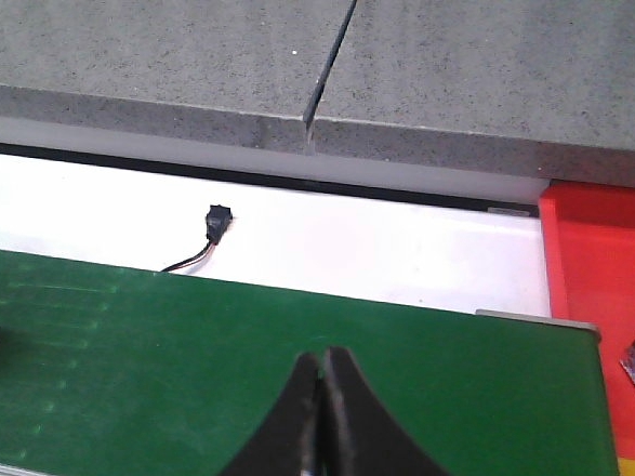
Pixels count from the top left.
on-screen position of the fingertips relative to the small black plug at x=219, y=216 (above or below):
Below.
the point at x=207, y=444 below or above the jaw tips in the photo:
Below.
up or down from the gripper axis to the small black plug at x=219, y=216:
Down.
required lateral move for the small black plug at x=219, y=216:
Left.
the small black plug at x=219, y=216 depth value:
50.8 cm.
